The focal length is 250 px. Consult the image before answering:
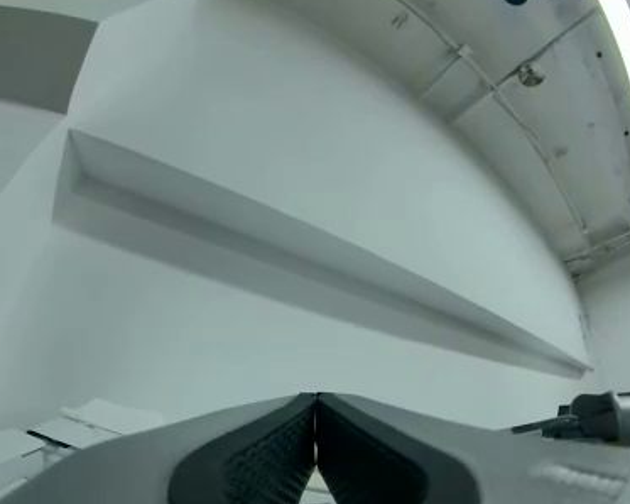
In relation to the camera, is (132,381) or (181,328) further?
(181,328)

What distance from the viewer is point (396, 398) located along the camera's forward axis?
2.326 feet

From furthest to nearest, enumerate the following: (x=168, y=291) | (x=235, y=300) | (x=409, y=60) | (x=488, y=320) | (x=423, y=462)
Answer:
(x=409, y=60) → (x=488, y=320) → (x=235, y=300) → (x=168, y=291) → (x=423, y=462)

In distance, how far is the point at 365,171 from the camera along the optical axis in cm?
83.4

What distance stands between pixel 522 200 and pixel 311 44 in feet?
8.593

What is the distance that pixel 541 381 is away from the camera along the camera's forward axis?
1.387 m

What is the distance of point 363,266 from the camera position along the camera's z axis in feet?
2.437

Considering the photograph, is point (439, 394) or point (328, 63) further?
point (328, 63)

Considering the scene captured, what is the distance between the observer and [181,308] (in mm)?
524

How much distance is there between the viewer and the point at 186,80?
60.6 cm

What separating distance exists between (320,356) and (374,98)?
1.225m

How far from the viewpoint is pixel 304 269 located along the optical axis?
29.03 inches

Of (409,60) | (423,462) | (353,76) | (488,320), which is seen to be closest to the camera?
(423,462)

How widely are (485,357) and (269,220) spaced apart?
3.987 ft

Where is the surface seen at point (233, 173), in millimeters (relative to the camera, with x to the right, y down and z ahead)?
(-184, -180, 557)

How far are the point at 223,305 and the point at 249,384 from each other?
0.195 meters

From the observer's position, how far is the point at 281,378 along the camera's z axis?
56.8cm

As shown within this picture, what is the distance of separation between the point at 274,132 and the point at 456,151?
1.456 meters

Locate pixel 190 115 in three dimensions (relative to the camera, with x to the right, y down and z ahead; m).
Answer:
(-0.308, -0.341, 0.562)

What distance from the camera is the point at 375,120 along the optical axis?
1.069 meters

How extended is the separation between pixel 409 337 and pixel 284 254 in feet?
1.742

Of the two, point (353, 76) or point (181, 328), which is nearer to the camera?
point (181, 328)

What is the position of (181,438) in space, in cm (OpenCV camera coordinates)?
(-4.1, 5.6, 6.0)
